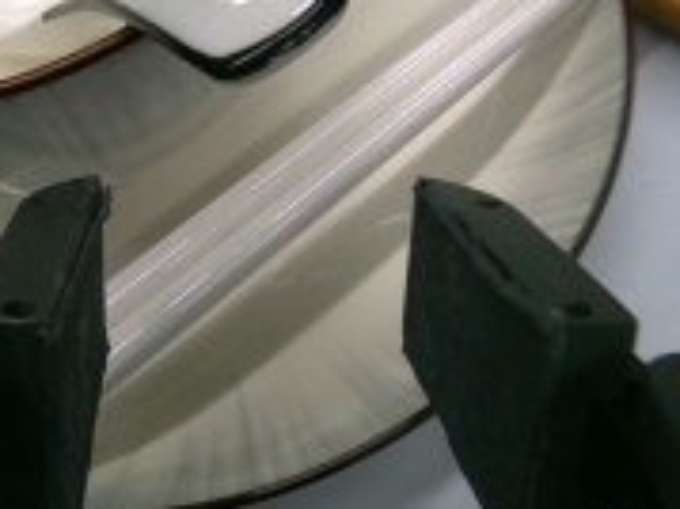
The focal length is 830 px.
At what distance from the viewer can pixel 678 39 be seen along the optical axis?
18.5cm

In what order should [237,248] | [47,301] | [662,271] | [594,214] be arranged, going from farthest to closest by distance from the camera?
[662,271]
[594,214]
[237,248]
[47,301]

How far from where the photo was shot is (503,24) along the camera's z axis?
0.147 m

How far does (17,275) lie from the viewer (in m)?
0.074

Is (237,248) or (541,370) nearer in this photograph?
(541,370)

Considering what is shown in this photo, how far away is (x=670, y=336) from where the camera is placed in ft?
0.524

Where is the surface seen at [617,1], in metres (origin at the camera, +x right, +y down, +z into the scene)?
(0.047, -0.044, 0.152)

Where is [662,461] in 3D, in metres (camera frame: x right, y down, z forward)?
(0.023, 0.015, 0.068)

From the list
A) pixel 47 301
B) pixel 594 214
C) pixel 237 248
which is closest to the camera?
pixel 47 301

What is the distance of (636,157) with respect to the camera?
0.175 meters

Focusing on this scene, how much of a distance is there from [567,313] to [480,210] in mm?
22

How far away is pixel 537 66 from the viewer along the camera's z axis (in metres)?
0.165

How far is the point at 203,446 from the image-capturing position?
13.9 centimetres

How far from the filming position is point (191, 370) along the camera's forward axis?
15.3 centimetres

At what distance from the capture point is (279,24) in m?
0.080

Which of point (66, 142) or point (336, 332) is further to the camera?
point (336, 332)

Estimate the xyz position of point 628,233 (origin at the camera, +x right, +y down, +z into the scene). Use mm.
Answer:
(53, -4, 168)

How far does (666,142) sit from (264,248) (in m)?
0.100

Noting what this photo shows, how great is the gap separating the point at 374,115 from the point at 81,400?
0.244 feet

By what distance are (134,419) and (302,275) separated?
4.2 cm

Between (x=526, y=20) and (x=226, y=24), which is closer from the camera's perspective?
(x=226, y=24)

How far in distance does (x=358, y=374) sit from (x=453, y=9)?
0.083 m
